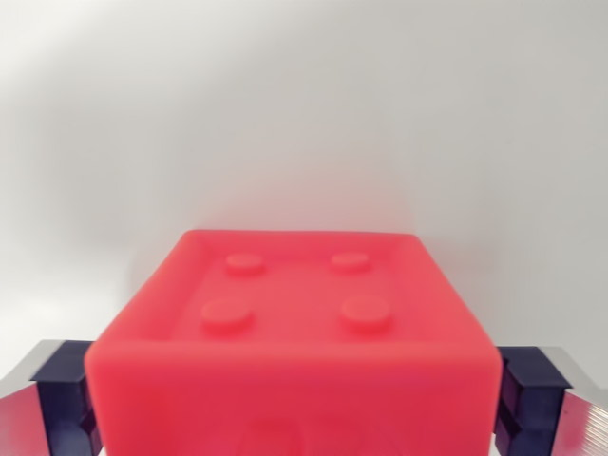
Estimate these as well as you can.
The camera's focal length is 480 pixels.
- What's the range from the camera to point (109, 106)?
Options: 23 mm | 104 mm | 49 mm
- 104 mm
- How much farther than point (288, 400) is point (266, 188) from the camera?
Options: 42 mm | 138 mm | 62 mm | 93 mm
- 42 mm
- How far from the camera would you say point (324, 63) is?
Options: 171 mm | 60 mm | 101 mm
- 101 mm
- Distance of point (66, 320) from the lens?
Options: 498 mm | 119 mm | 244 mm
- 119 mm
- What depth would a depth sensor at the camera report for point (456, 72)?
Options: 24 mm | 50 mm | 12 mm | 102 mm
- 102 mm
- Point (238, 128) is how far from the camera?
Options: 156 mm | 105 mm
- 105 mm
